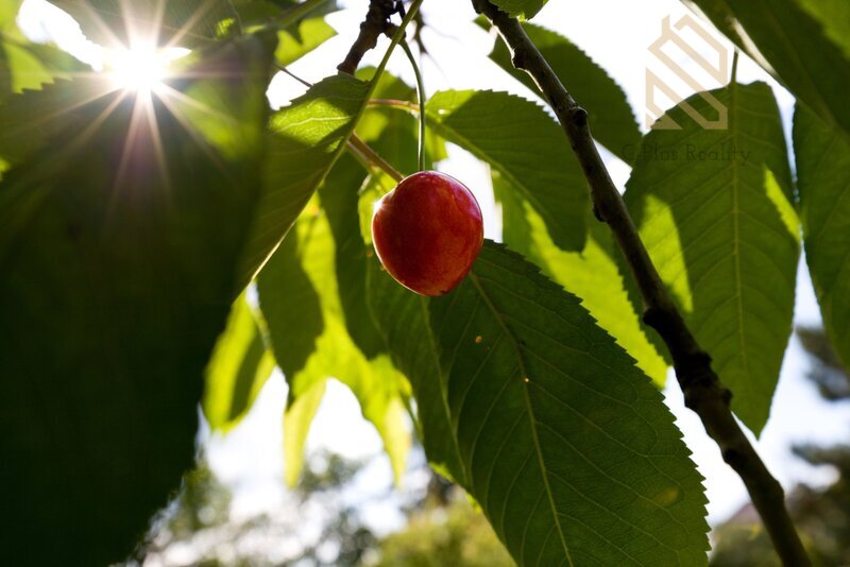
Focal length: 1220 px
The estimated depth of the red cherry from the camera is 23 cm.
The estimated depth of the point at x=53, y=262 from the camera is 15 cm.
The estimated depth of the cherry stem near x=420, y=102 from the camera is 25 cm.
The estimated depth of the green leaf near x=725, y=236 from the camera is 27 cm.
